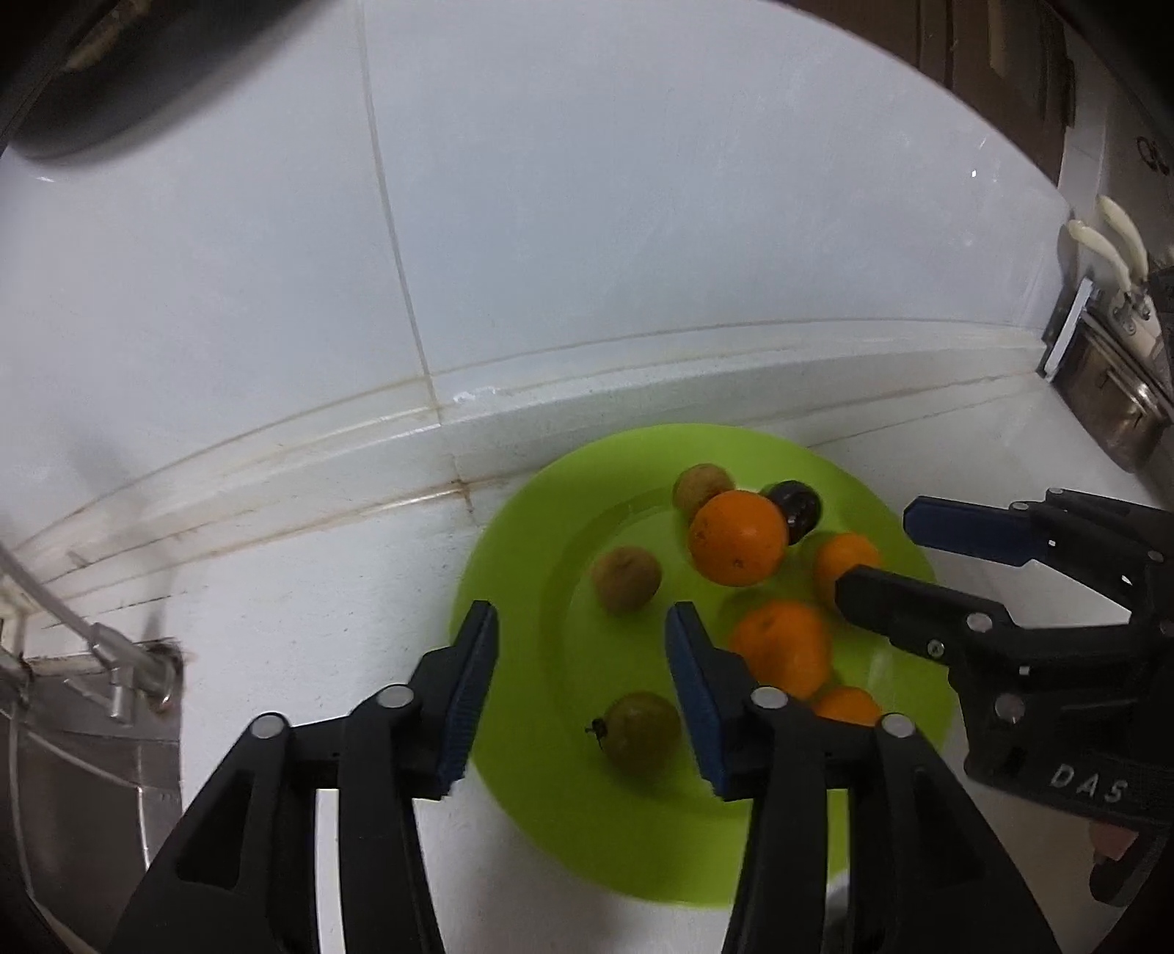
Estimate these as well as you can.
**Question:** Splitting the image down the middle, would the right piece hold more or less of the dark fruit located at x=800, y=505 than the left piece?
**Answer:** More.

**Question:** Sorting the image centre and the dark fruit located at x=800, y=505 by x descending, which comes first, the centre or the object?
**Answer:** The object.

